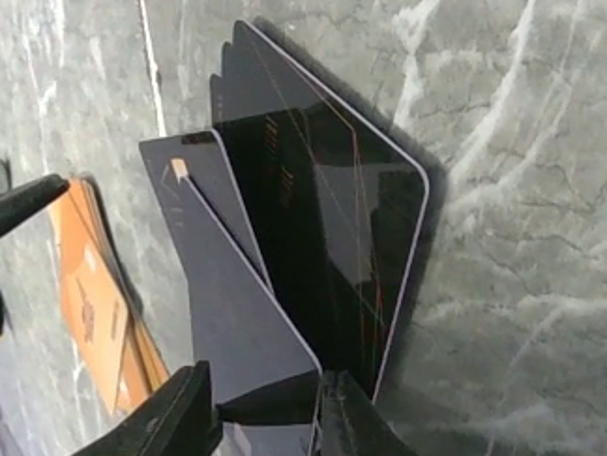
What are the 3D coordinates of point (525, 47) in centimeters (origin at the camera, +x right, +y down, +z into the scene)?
(2.6, -2.1, 9.7)

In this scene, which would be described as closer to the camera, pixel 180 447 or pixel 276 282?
pixel 180 447

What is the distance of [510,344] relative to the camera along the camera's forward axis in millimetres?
113

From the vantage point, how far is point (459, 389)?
0.13 meters

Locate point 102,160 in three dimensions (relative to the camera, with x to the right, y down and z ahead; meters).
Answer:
(-0.061, -0.020, 0.246)

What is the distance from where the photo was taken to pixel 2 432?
76.1cm

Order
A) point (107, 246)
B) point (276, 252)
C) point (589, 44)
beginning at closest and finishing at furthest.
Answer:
1. point (589, 44)
2. point (276, 252)
3. point (107, 246)

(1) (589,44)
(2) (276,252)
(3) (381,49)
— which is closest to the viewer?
(1) (589,44)

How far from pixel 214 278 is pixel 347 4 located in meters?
0.08

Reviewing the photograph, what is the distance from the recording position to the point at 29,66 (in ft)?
0.95

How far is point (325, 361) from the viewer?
0.15 meters

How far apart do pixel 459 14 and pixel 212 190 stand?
0.08 metres

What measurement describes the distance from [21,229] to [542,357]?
325 millimetres

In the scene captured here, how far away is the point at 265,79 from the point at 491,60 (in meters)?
0.05

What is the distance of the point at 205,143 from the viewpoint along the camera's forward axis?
0.17m

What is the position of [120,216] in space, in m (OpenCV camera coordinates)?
(-0.056, -0.003, 0.248)

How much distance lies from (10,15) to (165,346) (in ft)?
0.43

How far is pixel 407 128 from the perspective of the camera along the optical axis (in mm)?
119

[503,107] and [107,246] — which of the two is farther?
[107,246]

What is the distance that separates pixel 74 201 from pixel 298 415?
13.6cm

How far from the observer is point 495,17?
9.9 cm

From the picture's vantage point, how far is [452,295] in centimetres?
12.1

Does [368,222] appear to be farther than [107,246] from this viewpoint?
No
